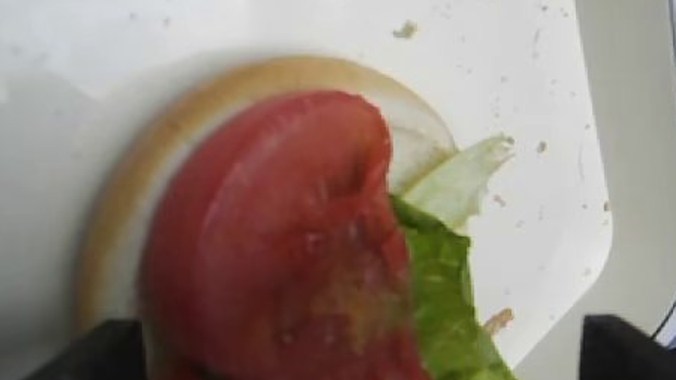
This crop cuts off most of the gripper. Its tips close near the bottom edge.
- Say the move that gets the fingers lined up with the thin bright-red tomato slice near <286, 302>.
- 1.4 cm to the left; 0.4 cm up
- how far do I still have to push forward to be even with the thin bright-red tomato slice near <286, 302>
- 1.5 cm
